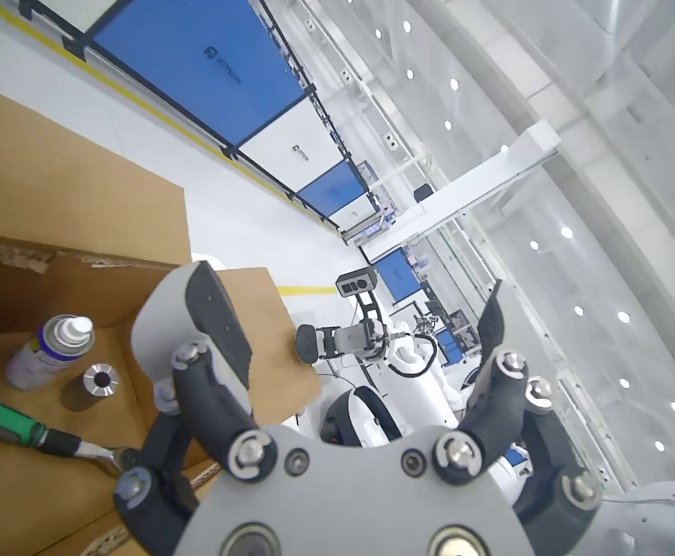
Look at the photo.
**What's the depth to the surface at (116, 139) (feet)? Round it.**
about 5 ft

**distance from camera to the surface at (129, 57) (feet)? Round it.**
about 6 ft

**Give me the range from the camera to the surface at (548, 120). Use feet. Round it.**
about 14 ft

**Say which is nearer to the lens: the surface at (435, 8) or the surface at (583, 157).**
the surface at (583, 157)

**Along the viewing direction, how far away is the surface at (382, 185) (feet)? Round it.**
about 22 ft

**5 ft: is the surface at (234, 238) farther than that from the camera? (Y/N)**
Y

